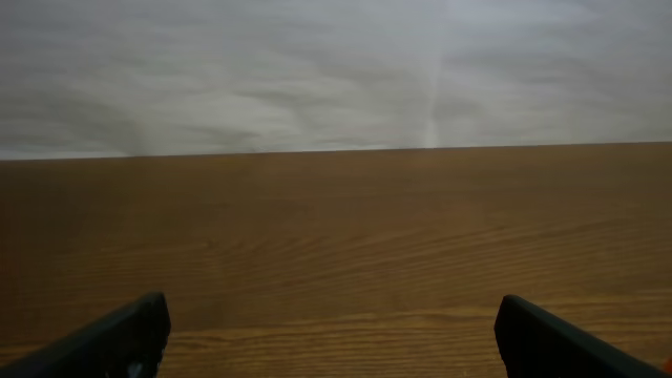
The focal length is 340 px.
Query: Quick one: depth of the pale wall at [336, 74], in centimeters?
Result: 58.0
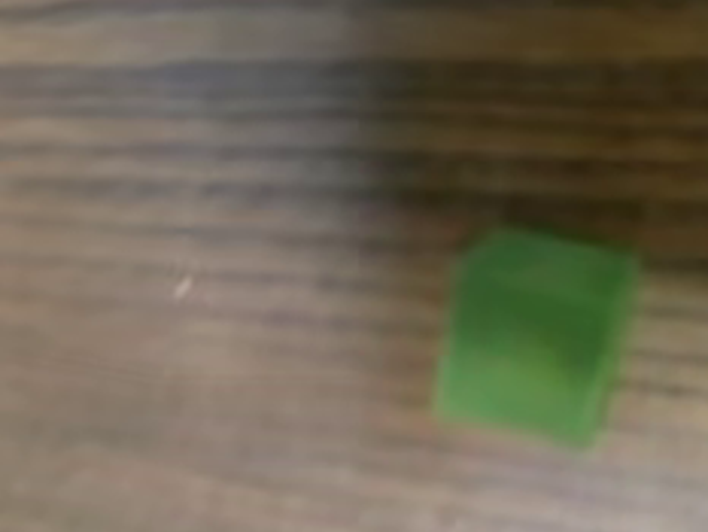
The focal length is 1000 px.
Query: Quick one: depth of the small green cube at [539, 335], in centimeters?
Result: 14.7
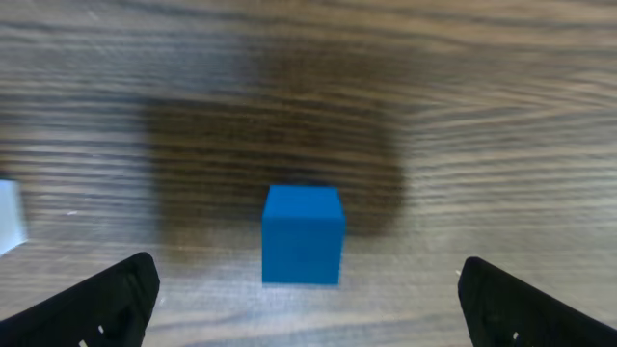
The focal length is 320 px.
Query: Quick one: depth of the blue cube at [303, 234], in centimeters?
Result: 9.8
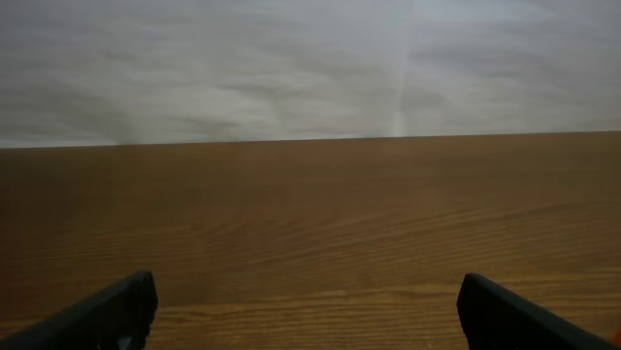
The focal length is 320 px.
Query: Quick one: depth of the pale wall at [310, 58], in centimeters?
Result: 57.1
